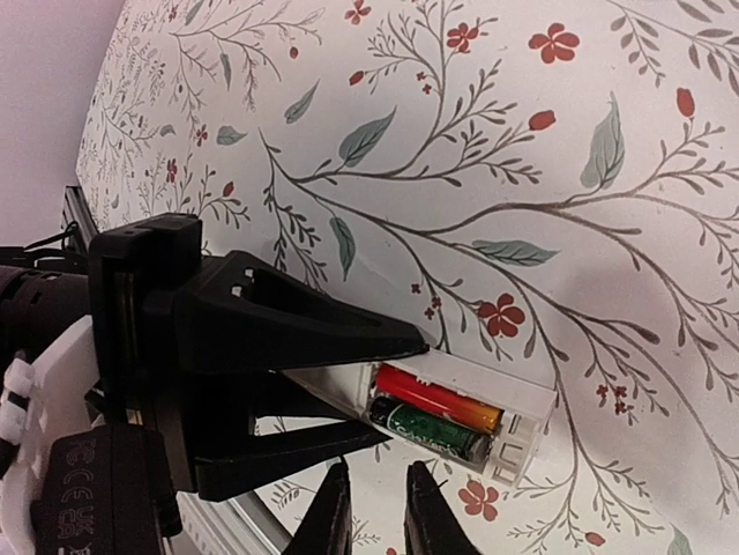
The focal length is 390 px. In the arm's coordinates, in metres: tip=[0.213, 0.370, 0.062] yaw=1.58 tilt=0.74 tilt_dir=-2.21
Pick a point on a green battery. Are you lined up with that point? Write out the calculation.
Green battery: at (419, 427)
Where the gripper would land if lowered vertically: (429, 437)
Error right in the picture ≈ -0.004 m
Error up in the picture ≈ 0.003 m
Picture right, in the arm's axes = (cos(yaw), sin(yaw)) = (cos(1.58), sin(1.58)) = (-0.009, 1.000)
Picture up, in the arm's axes = (-sin(yaw), cos(yaw)) = (-1.000, -0.009)
Move = error right × picture right + error up × picture up = -0.004 × (-0.009, 1.000) + 0.003 × (-1.000, -0.009) = (-0.003, -0.004) m
Goal = tip + move = (0.213, 0.370) + (-0.003, -0.004) = (0.210, 0.366) m
Length of the move = √((-0.003)² + (-0.004)²) = 0.005 m
Lined up (within 0.02 m)? 0.005 < 0.02, so yes
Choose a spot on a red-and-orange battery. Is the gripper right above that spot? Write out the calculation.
Red-and-orange battery: at (434, 399)
Where the gripper would land if lowered vertically: (429, 437)
Error right in the picture ≈ 0.001 m
Error up in the picture ≈ 0.013 m
Picture right, in the arm's axes = (cos(yaw), sin(yaw)) = (cos(1.58), sin(1.58)) = (-0.009, 1.000)
Picture up, in the arm's axes = (-sin(yaw), cos(yaw)) = (-1.000, -0.009)
Move = error right × picture right + error up × picture up = 0.001 × (-0.009, 1.000) + 0.013 × (-1.000, -0.009) = (-0.013, 0.001) m
Goal = tip + move = (0.213, 0.370) + (-0.013, 0.001) = (0.200, 0.371) m
Length of the move = √((-0.013)² + 0.001²) = 0.013 m
Lined up (within 0.02 m)? 0.013 < 0.02, so yes
